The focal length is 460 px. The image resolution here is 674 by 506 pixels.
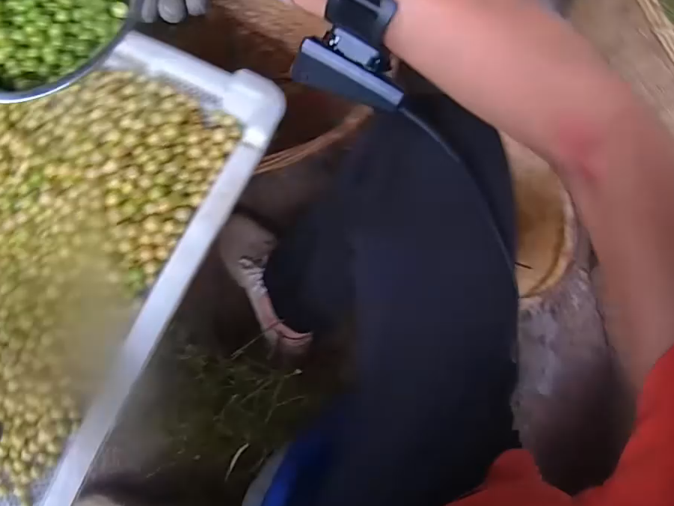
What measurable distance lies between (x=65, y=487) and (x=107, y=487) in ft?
0.98

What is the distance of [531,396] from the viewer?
32.83 inches

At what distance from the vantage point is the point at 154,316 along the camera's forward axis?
376mm

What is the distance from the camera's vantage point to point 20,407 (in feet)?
1.14

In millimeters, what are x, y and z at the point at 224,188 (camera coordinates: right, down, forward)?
(-103, -60, 414)

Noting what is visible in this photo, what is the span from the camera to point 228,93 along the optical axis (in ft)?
1.43

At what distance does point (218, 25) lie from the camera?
0.80m

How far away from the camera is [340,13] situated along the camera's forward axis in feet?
0.72

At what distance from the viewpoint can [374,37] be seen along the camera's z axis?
0.22m

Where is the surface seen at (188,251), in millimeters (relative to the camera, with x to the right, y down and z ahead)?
(-132, -1, 397)

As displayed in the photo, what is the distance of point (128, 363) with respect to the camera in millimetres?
364

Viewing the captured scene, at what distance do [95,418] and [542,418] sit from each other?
0.82m

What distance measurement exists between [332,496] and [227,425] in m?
0.21

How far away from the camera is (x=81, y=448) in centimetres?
33.9

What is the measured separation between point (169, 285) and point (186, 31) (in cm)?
60.9

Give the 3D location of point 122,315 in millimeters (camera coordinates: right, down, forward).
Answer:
(-196, 59, 389)
